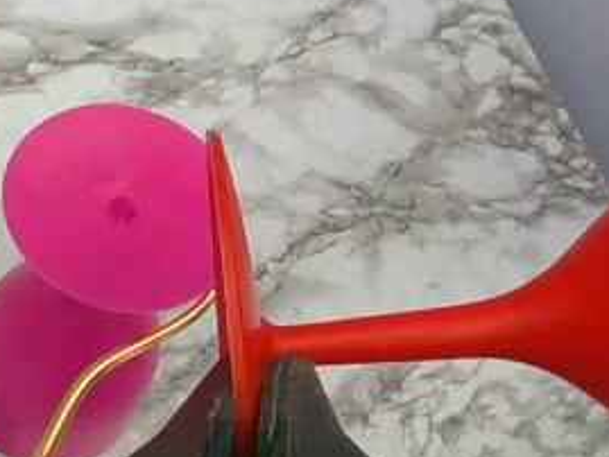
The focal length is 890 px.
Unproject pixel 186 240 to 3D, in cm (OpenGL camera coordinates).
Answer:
(-3.7, -0.4, -28.3)

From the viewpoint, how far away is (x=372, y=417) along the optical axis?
0.61m

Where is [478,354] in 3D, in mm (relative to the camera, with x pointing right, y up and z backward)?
(30, -22, -154)

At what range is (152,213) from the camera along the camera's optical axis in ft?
0.93

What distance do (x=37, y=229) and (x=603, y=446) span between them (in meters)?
0.56

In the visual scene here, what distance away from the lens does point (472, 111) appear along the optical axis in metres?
0.78

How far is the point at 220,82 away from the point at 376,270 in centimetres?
18.3

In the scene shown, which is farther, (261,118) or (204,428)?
(261,118)

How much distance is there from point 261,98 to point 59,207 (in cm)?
42.2

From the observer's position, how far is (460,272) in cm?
69.9

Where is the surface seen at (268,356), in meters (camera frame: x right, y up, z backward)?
(-0.006, -0.021, -0.142)

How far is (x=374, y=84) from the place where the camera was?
744 mm

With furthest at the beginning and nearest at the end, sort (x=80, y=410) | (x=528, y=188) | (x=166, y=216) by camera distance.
(x=528, y=188), (x=80, y=410), (x=166, y=216)

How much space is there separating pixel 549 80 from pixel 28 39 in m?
0.49

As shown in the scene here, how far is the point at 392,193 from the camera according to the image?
70.2cm

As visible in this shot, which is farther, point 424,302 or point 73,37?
point 424,302

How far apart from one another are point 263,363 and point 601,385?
0.197 feet

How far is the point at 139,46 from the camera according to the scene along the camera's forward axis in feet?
2.13

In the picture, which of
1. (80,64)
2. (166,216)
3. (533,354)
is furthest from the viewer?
(80,64)

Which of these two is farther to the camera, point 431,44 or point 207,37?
point 431,44

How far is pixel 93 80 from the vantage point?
62.1 cm

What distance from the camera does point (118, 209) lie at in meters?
0.28

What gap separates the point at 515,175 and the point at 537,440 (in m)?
0.23
